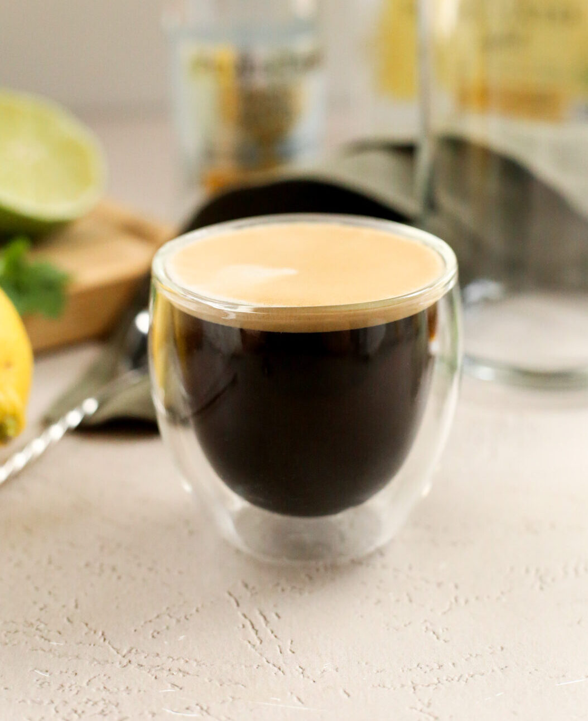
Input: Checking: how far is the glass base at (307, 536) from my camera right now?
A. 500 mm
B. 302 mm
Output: B
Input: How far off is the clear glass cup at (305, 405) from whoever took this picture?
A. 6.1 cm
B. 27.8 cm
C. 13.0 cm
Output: B
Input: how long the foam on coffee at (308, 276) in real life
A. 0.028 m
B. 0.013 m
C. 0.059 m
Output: C
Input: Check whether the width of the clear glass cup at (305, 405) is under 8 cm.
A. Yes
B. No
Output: A
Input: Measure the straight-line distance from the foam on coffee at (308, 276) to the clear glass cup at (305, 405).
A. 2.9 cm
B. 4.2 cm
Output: A
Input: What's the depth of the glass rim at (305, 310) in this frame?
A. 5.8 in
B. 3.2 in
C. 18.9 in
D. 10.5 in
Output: D
